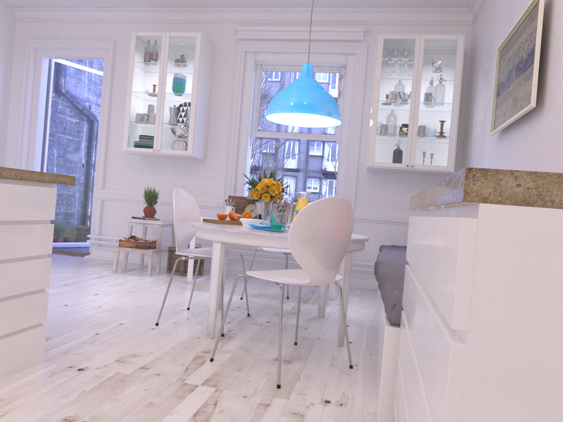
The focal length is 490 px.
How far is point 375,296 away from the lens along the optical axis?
4617 mm

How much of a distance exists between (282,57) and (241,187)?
1504 millimetres

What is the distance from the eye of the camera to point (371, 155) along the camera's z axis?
476 centimetres

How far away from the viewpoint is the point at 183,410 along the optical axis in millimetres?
1788

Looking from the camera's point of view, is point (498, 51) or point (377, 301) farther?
point (377, 301)

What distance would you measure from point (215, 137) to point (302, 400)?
3945 mm

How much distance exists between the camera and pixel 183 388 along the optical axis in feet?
6.56

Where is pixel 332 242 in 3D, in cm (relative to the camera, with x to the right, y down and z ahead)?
(23, 14, 223)

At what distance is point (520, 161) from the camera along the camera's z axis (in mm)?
2874

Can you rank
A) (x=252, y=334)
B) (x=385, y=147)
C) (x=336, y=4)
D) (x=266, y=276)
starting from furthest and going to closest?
(x=336, y=4) > (x=385, y=147) > (x=252, y=334) > (x=266, y=276)

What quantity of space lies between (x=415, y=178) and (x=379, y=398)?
3653 millimetres

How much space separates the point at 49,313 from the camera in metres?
3.03

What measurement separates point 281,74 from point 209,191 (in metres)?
1.55

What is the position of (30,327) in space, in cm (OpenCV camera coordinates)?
(-112, 52, 217)

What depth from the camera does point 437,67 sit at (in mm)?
4647

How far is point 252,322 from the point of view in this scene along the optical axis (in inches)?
127

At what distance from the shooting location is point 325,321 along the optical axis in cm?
343

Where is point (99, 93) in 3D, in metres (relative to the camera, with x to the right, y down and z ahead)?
(-2.51, -1.62, 6.73)

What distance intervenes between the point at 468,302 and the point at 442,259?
15 cm

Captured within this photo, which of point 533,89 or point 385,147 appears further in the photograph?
point 385,147

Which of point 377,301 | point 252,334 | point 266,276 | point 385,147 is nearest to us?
point 266,276

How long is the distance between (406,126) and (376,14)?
134 centimetres
